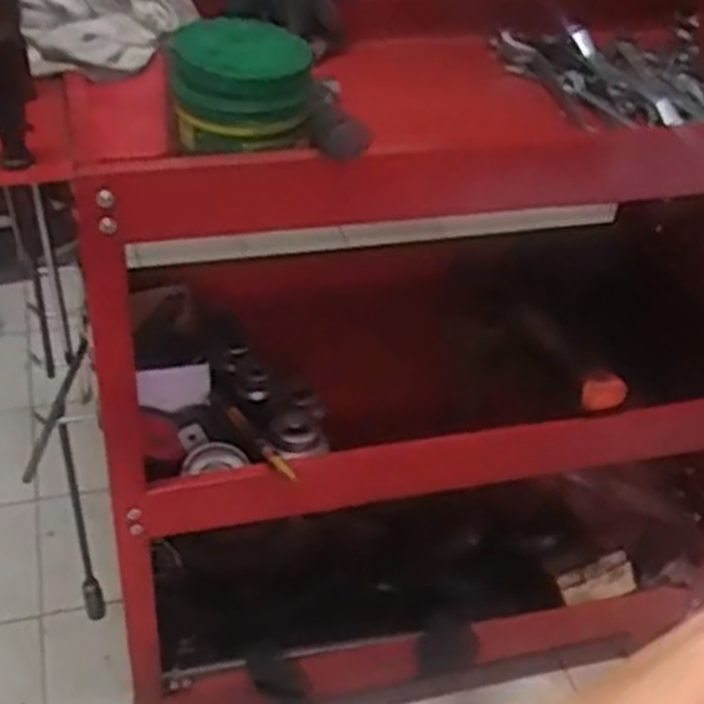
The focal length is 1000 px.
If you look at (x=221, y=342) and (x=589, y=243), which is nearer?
(x=221, y=342)

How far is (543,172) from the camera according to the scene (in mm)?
800

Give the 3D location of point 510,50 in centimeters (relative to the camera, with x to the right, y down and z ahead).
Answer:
(15.9, -30.3, 100.9)

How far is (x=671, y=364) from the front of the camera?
1.115 metres

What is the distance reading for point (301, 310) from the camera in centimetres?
114.1

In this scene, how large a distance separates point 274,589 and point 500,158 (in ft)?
2.126

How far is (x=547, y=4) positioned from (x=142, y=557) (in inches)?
28.27

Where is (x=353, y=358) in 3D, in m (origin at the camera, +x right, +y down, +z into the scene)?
(0.002, 0.008, 1.120)

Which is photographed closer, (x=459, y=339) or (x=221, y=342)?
(x=221, y=342)

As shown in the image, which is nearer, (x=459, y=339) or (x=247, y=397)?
(x=247, y=397)

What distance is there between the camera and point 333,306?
1.156 m

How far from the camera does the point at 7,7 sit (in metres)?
0.693

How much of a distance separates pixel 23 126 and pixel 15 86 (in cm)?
2.7

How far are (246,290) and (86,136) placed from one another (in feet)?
1.198

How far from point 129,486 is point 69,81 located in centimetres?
32.7

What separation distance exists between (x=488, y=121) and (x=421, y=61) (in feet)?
0.484

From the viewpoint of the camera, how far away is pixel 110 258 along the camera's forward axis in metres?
0.716

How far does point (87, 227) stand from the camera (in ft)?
2.276

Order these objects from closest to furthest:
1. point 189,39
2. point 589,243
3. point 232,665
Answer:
point 189,39, point 232,665, point 589,243

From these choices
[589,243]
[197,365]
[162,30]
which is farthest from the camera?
[589,243]

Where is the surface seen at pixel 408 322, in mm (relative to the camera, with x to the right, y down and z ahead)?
(66, -34, 1166)

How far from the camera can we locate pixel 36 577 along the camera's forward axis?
128.5 cm

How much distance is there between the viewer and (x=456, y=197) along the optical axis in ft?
2.619
